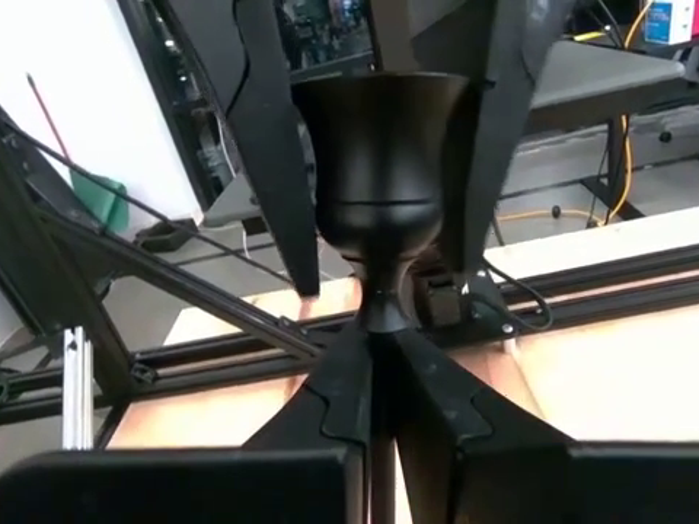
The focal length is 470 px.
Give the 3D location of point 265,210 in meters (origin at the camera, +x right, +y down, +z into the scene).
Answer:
(-0.016, -0.010, 0.087)

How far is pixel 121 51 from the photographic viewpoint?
3.106m

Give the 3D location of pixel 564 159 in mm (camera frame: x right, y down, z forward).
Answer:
(1376, -659, 3042)

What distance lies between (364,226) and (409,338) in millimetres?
25

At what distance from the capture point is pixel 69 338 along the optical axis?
1.564 feet

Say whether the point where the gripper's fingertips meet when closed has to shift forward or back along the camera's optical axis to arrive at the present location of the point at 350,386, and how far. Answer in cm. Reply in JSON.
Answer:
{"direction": "back", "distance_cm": 3.6}

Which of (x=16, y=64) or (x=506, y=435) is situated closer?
(x=506, y=435)

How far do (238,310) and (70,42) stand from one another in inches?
135.01

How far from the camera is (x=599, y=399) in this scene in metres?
0.388

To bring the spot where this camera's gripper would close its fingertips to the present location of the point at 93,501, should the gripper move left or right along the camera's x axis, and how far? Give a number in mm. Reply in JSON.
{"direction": "left", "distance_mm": 27}

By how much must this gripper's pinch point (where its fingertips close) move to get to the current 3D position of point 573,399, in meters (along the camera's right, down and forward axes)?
(0.177, 0.096, 0.285)

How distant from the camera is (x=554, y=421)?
1.247ft

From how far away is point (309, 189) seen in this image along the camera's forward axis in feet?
0.287

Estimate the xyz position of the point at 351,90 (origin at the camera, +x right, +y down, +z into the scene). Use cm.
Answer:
(0.0, -3.0, 8.3)

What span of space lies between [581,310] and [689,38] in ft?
5.898

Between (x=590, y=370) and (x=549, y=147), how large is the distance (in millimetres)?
3220

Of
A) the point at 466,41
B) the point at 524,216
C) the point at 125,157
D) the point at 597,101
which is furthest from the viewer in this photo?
the point at 125,157

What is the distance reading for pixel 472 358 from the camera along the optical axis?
463 millimetres

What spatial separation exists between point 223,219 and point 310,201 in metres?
0.784

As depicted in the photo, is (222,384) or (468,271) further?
(222,384)

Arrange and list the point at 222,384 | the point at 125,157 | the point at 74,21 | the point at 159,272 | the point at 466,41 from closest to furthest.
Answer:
the point at 466,41 < the point at 159,272 < the point at 222,384 < the point at 74,21 < the point at 125,157

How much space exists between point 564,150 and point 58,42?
11.189 ft

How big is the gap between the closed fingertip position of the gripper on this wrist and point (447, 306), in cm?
36.5

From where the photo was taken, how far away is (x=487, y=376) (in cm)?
43.9

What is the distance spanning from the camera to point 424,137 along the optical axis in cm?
8.7

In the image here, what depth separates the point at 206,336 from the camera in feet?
1.954
